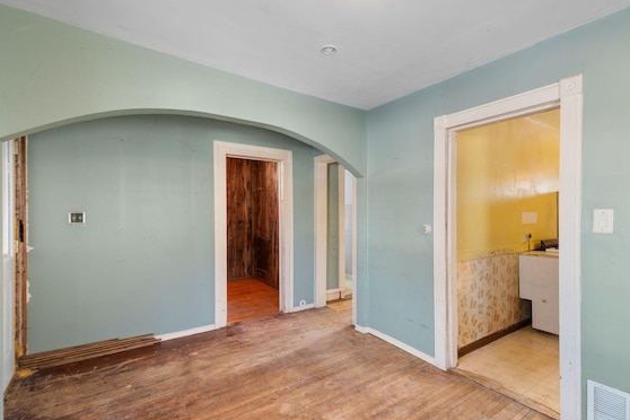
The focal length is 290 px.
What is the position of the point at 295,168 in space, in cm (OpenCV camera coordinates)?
(-26, -56, 395)

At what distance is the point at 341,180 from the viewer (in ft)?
14.5

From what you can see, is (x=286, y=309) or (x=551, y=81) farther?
(x=286, y=309)

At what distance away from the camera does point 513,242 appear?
325 centimetres

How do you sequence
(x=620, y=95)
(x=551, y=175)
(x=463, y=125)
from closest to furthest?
1. (x=620, y=95)
2. (x=463, y=125)
3. (x=551, y=175)

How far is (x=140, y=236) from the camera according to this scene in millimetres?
3005

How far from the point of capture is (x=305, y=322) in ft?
11.6

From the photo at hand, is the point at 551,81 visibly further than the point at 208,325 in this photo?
No

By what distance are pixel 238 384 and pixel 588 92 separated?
121 inches

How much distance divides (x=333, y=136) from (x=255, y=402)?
7.76 ft

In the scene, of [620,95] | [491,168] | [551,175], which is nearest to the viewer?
[620,95]

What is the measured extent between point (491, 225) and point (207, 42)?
10.1 ft

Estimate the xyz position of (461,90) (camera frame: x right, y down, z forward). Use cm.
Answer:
(119, -97, 233)

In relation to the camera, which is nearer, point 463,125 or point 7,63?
point 7,63

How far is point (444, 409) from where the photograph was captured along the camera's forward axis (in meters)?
1.96

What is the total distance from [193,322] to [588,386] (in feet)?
11.1

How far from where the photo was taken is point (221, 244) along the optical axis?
339 centimetres

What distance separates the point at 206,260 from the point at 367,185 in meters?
2.01

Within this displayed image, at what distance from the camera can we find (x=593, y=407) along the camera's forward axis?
1.66 meters

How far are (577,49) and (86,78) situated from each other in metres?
3.01

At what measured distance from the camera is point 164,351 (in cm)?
284

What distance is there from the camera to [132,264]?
9.73ft

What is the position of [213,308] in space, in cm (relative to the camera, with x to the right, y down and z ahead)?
(-115, 113, 335)
